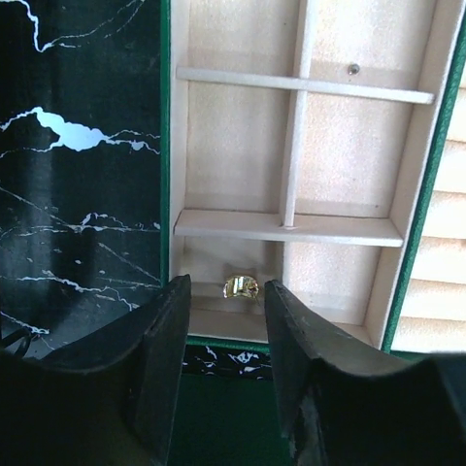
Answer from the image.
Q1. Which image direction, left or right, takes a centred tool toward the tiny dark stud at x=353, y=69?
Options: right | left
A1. right

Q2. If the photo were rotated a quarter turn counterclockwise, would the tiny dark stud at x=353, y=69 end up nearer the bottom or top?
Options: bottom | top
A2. top

